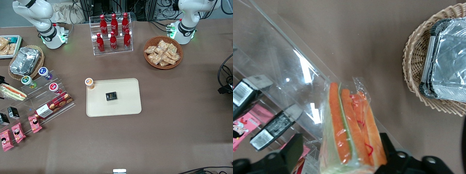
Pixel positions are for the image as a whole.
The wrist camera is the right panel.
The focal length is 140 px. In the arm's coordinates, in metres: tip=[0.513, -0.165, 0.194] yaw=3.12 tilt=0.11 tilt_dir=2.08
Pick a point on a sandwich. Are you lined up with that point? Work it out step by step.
Sandwich: pixel (351, 136)
Spot straight below the gripper: (342, 135)
Error right in the picture ≈ 0.009 m
Error up in the picture ≈ 0.012 m
Picture right, in the arm's axes = (cos(yaw), sin(yaw)) = (cos(3.12), sin(3.12)) = (-1.000, 0.022)
Picture up, in the arm's axes = (-sin(yaw), cos(yaw)) = (-0.022, -1.000)
Move = error right * picture right + error up * picture up = 0.009 * (-1.000, 0.022) + 0.012 * (-0.022, -1.000) = (-0.009, -0.012) m
Goal = tip + move = (0.513, -0.165) + (-0.009, -0.012) = (0.504, -0.177) m
Length of the move = sqrt((-0.009)^2 + (-0.012)^2) = 0.015 m
Lined up (within 0.02 m)? 0.015 < 0.02, so yes
